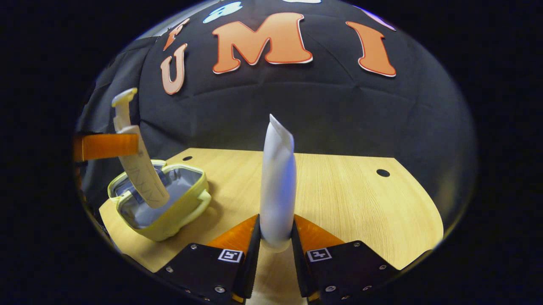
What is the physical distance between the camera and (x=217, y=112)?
51.2 centimetres

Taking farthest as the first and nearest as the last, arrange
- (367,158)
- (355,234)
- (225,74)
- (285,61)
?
(367,158)
(225,74)
(285,61)
(355,234)

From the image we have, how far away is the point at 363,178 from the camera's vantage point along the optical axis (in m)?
0.360

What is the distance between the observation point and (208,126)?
56.9cm

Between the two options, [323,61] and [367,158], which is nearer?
[323,61]

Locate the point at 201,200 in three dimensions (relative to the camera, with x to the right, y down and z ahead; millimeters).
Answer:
(-169, 118, 278)

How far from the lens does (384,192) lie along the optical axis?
28.3cm

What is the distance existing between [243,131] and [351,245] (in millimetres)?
550

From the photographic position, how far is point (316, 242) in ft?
0.259

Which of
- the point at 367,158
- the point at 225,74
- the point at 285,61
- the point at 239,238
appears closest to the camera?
the point at 239,238

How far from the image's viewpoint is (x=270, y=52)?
1.050ft

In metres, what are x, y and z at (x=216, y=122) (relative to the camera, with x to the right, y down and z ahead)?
(-0.246, -0.167, 0.544)

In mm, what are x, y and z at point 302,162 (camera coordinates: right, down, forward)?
(107, 25, 500)

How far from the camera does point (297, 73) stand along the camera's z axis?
1.167ft

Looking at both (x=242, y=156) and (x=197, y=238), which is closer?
(x=197, y=238)

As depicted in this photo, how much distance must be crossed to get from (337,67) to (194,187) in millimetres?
547

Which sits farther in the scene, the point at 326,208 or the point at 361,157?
the point at 361,157

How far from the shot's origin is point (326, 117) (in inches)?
16.79

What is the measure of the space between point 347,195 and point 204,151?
2.189 ft

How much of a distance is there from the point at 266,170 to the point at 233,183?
1.104 ft

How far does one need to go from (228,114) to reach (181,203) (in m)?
0.417

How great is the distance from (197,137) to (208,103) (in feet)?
0.751

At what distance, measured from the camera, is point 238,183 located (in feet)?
1.341
